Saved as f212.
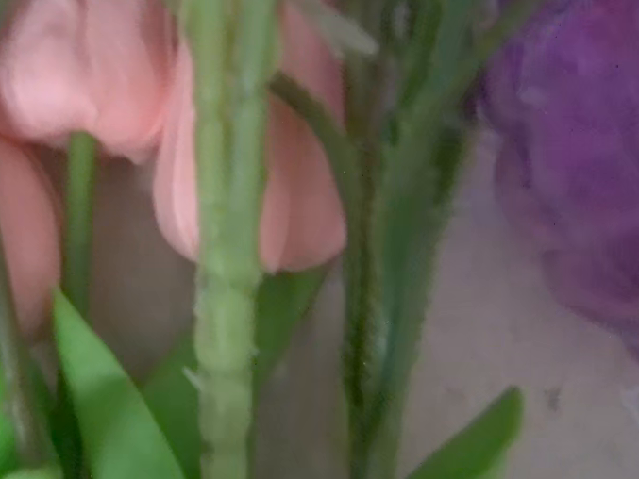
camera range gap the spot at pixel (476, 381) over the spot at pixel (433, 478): 25 millimeters.
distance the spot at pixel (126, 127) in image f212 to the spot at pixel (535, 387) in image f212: 92 millimeters.
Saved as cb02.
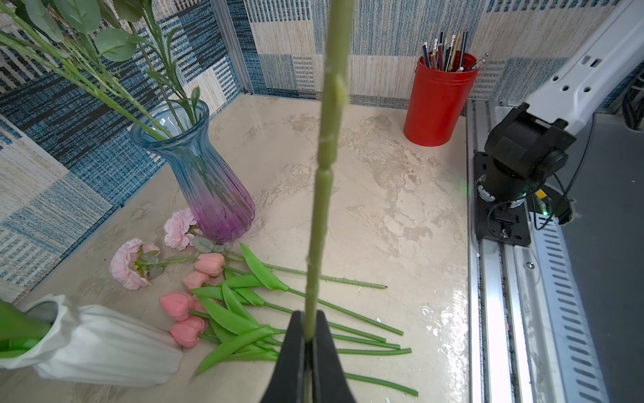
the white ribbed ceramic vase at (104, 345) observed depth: 213 millimeters.
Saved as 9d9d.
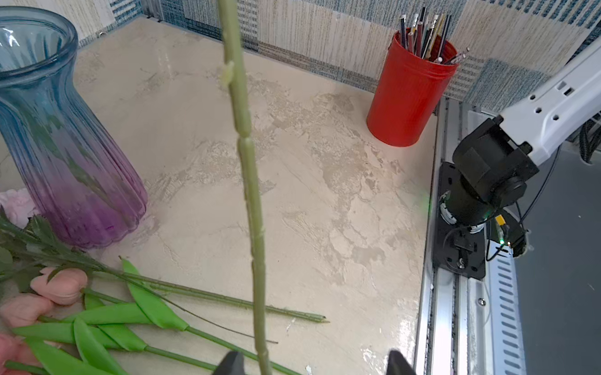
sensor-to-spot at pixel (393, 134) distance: 541 millimeters.
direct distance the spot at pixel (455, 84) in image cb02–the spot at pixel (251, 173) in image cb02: 459 millimeters.
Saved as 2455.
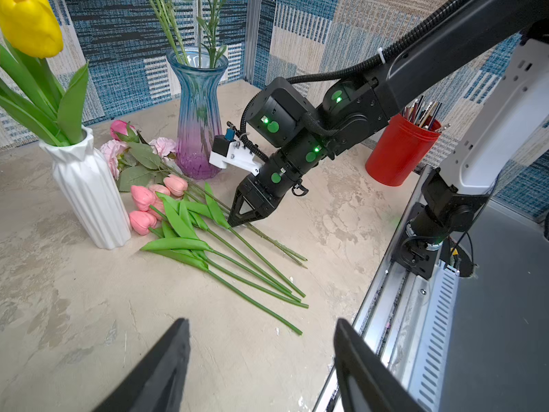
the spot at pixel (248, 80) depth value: 978 millimeters.
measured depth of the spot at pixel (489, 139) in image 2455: 334 millimeters.
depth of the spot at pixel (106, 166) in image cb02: 522 millimeters.
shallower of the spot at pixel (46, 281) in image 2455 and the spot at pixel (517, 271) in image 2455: The spot at pixel (46, 281) in image 2455.
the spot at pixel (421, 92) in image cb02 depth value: 463 millimeters.
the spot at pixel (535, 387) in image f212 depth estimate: 135 millimeters.
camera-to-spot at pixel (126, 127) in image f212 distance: 96 millimeters.
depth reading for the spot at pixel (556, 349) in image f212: 136 millimeters.
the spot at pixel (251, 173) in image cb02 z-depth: 549 millimeters.
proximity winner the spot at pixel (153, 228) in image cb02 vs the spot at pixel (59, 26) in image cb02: The spot at pixel (59, 26) in image cb02.
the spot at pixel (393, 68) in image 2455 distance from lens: 252 millimeters.
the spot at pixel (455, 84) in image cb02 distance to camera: 418 millimeters.
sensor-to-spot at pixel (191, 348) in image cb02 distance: 327 millimeters.
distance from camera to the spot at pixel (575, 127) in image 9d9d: 325 millimeters.
